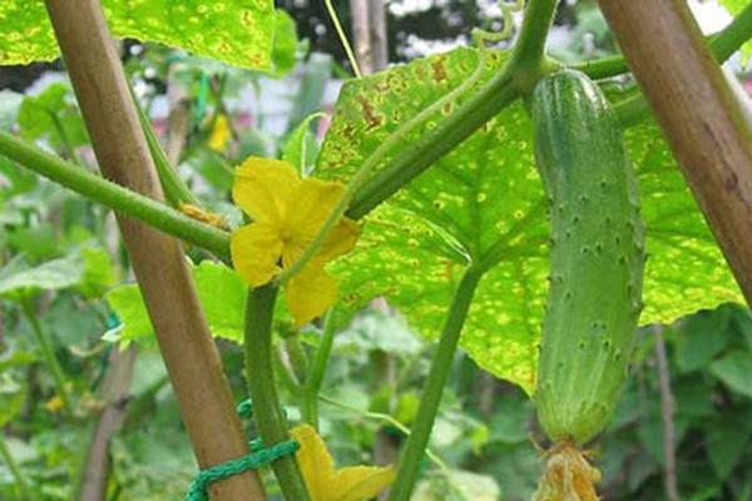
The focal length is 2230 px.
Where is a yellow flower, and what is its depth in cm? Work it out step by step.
Position in the image: (288, 232)
Endpoints: (261, 158), (318, 315)
Size in pixels = √((318 − 261)² + (315 − 158)²) = 167 px
True size ≈ 5.3 cm
Distance from the camera = focal length × true size / size in pixels = 2230 × 5.3 / 167 = 70.8 cm
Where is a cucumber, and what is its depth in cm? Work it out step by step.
Position in the image: (584, 258)
Endpoints: (580, 74), (584, 442)
Size in pixels = √((584 − 580)² + (442 − 74)²) = 368 px
True size ≈ 10.8 cm
Distance from the camera = focal length × true size / size in pixels = 2230 × 10.8 / 368 = 65.4 cm
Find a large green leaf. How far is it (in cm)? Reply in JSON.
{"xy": [505, 222], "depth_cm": 85.4}
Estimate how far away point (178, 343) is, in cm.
71.2
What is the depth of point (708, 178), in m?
0.564
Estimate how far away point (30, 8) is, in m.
0.881
